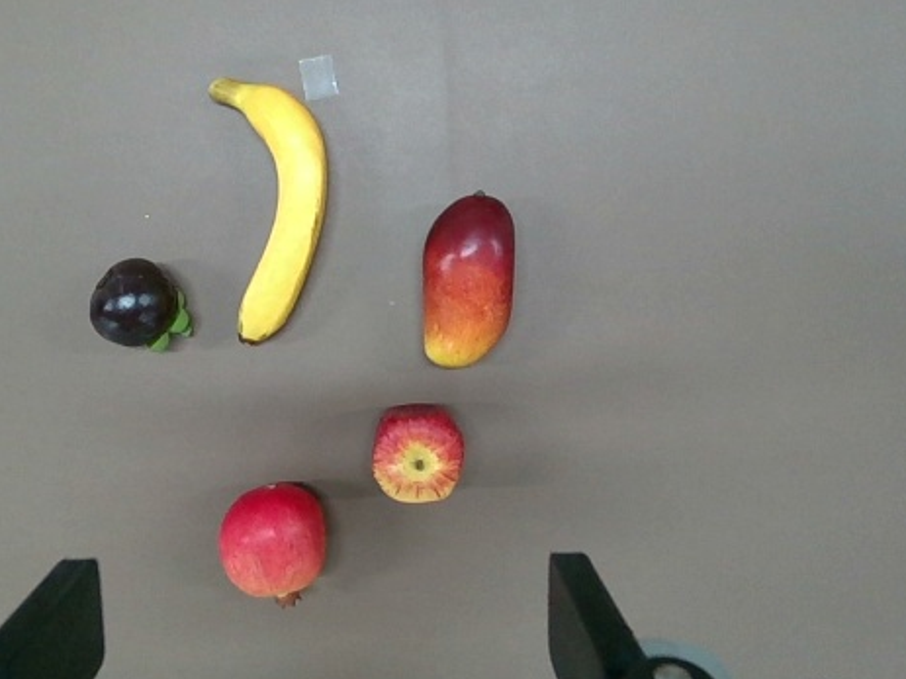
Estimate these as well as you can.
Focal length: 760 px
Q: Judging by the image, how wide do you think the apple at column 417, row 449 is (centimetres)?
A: Something like 6.1 cm.
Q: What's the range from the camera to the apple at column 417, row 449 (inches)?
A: It's roughly 20.1 in from the lens.
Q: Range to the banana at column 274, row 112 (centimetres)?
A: Looks like 52.5 cm.
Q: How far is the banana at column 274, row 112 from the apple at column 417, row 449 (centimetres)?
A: About 25.0 cm, straight-line.
